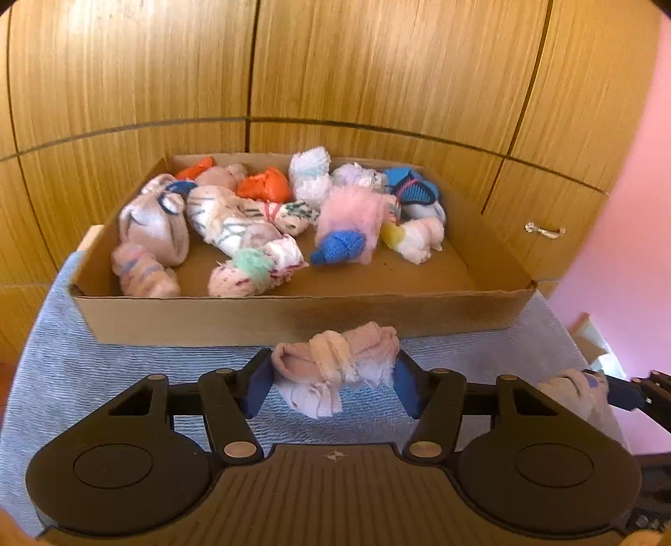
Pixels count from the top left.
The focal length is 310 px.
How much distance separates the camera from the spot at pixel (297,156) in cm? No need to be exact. 31 cm.
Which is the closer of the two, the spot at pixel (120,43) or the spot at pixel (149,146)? The spot at pixel (120,43).
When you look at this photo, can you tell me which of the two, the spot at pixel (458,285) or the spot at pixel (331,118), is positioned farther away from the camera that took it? The spot at pixel (331,118).
